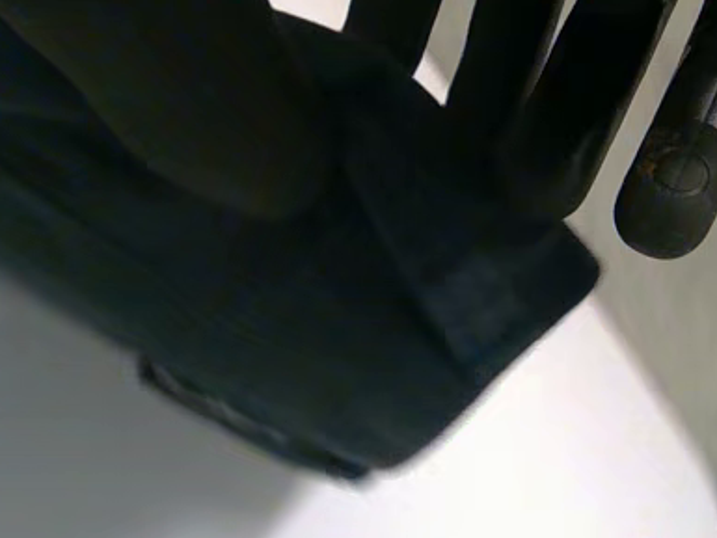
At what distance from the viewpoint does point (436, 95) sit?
60.5 centimetres

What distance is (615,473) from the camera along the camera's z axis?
0.532m

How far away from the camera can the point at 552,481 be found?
1.600ft

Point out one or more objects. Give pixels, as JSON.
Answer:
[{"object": "hem", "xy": [313, 337]}]

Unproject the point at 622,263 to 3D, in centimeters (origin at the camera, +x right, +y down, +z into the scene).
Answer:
(22.1, -0.4, 59.5)

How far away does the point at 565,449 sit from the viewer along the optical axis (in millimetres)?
509

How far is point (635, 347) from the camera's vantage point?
1.994 ft

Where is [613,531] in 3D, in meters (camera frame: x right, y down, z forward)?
(0.179, 0.184, 0.505)

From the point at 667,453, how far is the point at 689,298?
12.8cm

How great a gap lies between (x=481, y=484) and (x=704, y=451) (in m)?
0.268

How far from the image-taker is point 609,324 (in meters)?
0.610

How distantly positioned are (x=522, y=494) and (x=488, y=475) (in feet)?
0.097

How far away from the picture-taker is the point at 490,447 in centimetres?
46.6

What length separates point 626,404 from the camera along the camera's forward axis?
57.7 cm
